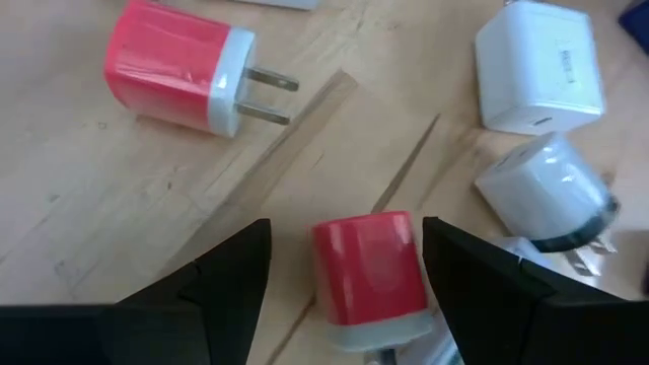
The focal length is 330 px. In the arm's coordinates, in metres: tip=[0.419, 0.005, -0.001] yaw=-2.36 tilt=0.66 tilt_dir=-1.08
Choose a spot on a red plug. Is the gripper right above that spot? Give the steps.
Red plug: at (370, 276)
Where the gripper would land: (354, 237)
Error right in the picture ≈ -0.002 m
Error up in the picture ≈ -0.012 m
Picture right, in the arm's axes = (cos(yaw), sin(yaw)) = (cos(-2.36), sin(-2.36)) = (-0.710, -0.704)
Picture up, in the arm's axes = (-sin(yaw), cos(yaw)) = (0.704, -0.710)
Move = error right × picture right + error up × picture up = -0.002 × (-0.710, -0.704) + (-0.012) × (0.704, -0.710) = (-0.007, 0.010) m
New position = tip + move = (0.419, 0.005) + (-0.007, 0.010) = (0.412, 0.015) m
Distance to move = √((-0.007)² + 0.010²) = 0.012 m
Lined up (within 0.02 m)? 0.012 < 0.02, so yes
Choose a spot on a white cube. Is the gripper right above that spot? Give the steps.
White cube: at (541, 66)
Where the gripper would land: (354, 237)
Error right in the picture ≈ 0.067 m
Error up in the picture ≈ 0.062 m
Picture right, in the arm's axes = (cos(yaw), sin(yaw)) = (cos(-2.36), sin(-2.36)) = (-0.710, -0.704)
Picture up, in the arm's axes = (-sin(yaw), cos(yaw)) = (0.704, -0.710)
Move = error right × picture right + error up × picture up = 0.067 × (-0.710, -0.704) + 0.062 × (0.704, -0.710) = (-0.004, -0.091) m
New position = tip + move = (0.419, 0.005) + (-0.004, -0.091) = (0.415, -0.086) m
Distance to move = √((-0.004)² + (-0.091)²) = 0.091 m
Lined up (within 0.02 m)? 0.091 ≥ 0.02, so no
